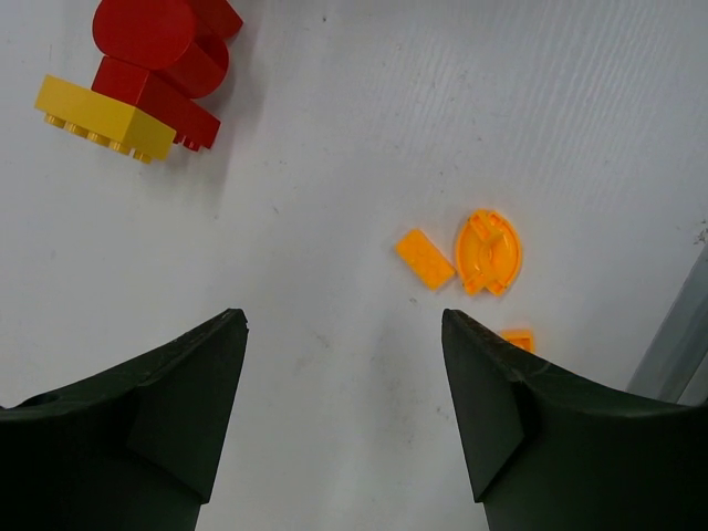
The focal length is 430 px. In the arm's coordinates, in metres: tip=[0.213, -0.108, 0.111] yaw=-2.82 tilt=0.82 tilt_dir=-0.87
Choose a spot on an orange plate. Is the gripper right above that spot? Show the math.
Orange plate: pixel (426, 258)
Spot straight below the gripper: (414, 277)
Gap right in the image ~ 0.009 m
Gap up in the image ~ 0.012 m
Image right, in the arm's axes = (cos(yaw), sin(yaw)) = (cos(-2.82), sin(-2.82)) = (-0.949, -0.316)
Image up, in the arm's axes = (-sin(yaw), cos(yaw)) = (0.316, -0.949)
Move = gap right * image right + gap up * image up = 0.009 * (-0.949, -0.316) + 0.012 * (0.316, -0.949) = (-0.005, -0.014) m
Goal = tip + move = (0.213, -0.108) + (-0.005, -0.014) = (0.208, -0.122) m
Length of the move = sqrt((-0.005)**2 + (-0.014)**2) = 0.015 m
Lined up (within 0.02 m)? 0.015 < 0.02, so yes
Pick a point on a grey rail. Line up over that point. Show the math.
Grey rail: pixel (677, 343)
Spot straight below the gripper: (414, 277)
Gap right in the image ~ 0.127 m
Gap up in the image ~ -0.027 m
Image right, in the arm's axes = (cos(yaw), sin(yaw)) = (cos(-2.82), sin(-2.82)) = (-0.949, -0.316)
Image up, in the arm's axes = (-sin(yaw), cos(yaw)) = (0.316, -0.949)
Move = gap right * image right + gap up * image up = 0.127 * (-0.949, -0.316) + (-0.027) * (0.316, -0.949) = (-0.129, -0.015) m
Goal = tip + move = (0.213, -0.108) + (-0.129, -0.015) = (0.084, -0.123) m
Length of the move = sqrt((-0.129)**2 + (-0.015)**2) = 0.130 m
Lined up before the move (within 0.02 m)? 0.130 >= 0.02, so no
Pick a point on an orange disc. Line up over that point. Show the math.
Orange disc: pixel (489, 252)
Spot straight below the gripper: (414, 277)
Gap right in the image ~ 0.041 m
Gap up in the image ~ 0.015 m
Image right, in the arm's axes = (cos(yaw), sin(yaw)) = (cos(-2.82), sin(-2.82)) = (-0.949, -0.316)
Image up, in the arm's axes = (-sin(yaw), cos(yaw)) = (0.316, -0.949)
Move = gap right * image right + gap up * image up = 0.041 * (-0.949, -0.316) + 0.015 * (0.316, -0.949) = (-0.034, -0.027) m
Goal = tip + move = (0.213, -0.108) + (-0.034, -0.027) = (0.179, -0.135) m
Length of the move = sqrt((-0.034)**2 + (-0.027)**2) = 0.043 m
Lined up before the move (within 0.02 m)? 0.043 >= 0.02, so no
